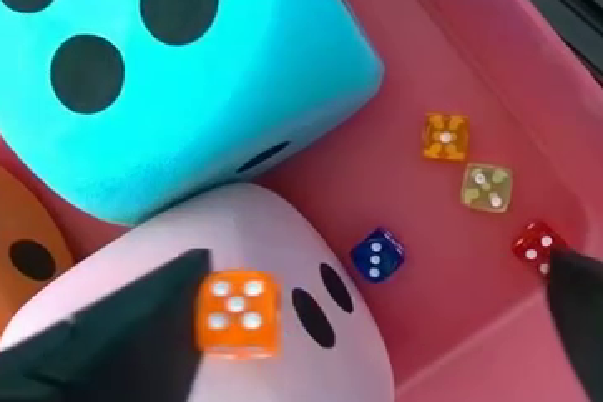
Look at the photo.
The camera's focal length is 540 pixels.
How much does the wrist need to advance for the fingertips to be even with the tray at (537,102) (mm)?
67

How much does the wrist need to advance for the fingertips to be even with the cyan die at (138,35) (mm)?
18

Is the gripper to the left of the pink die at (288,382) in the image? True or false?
false

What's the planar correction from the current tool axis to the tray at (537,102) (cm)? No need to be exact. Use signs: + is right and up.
[5, 2]

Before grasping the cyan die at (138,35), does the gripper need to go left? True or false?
true

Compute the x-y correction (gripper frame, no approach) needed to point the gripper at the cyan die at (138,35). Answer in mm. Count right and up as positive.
[-51, 45]

